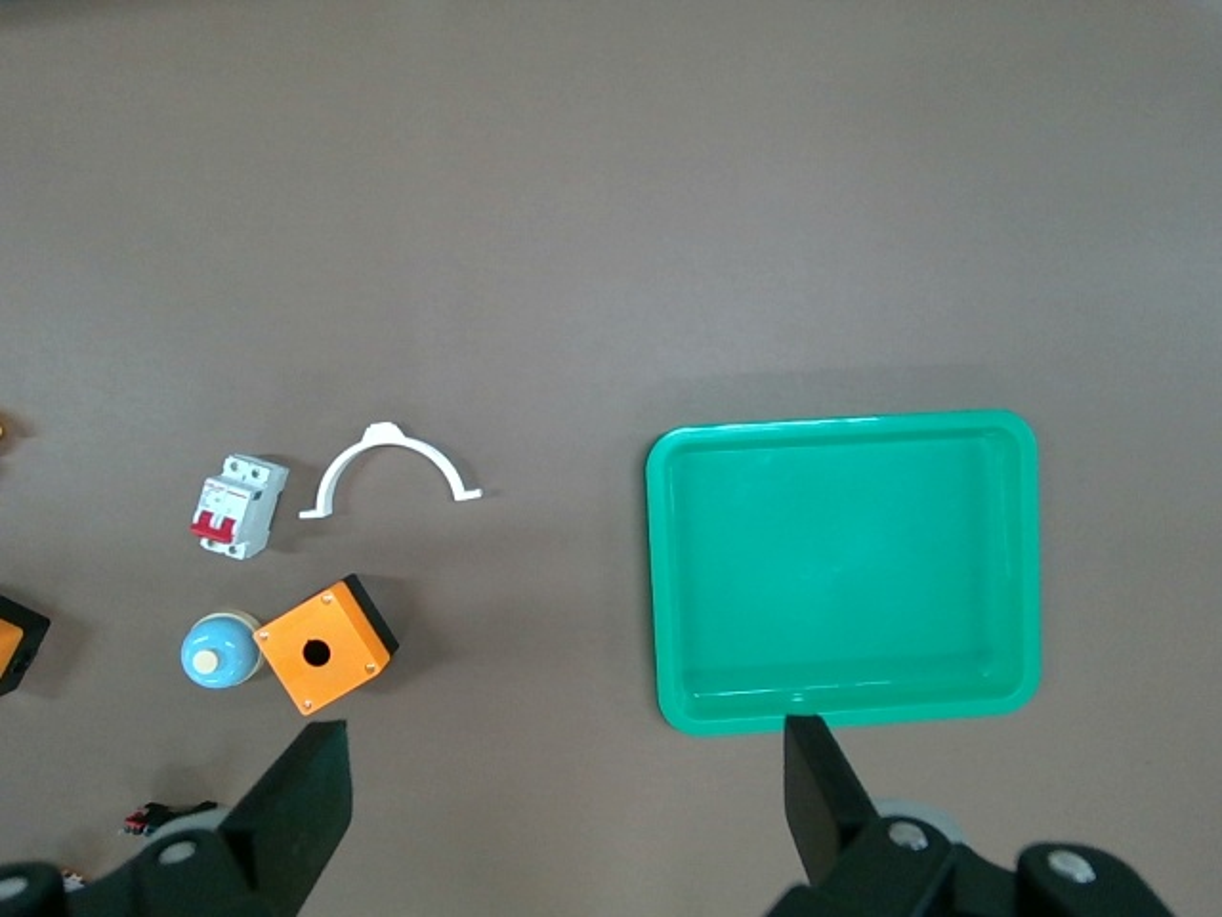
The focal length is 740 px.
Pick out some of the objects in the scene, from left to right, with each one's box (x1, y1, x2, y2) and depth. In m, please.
1. blue round object: [179, 615, 262, 690]; 0.597 m
2. white circuit breaker: [191, 455, 288, 560]; 0.566 m
3. orange and black box: [256, 575, 399, 716]; 0.575 m
4. white curved plastic part: [300, 422, 483, 520]; 0.617 m
5. green plastic tray: [647, 411, 1039, 736]; 0.652 m

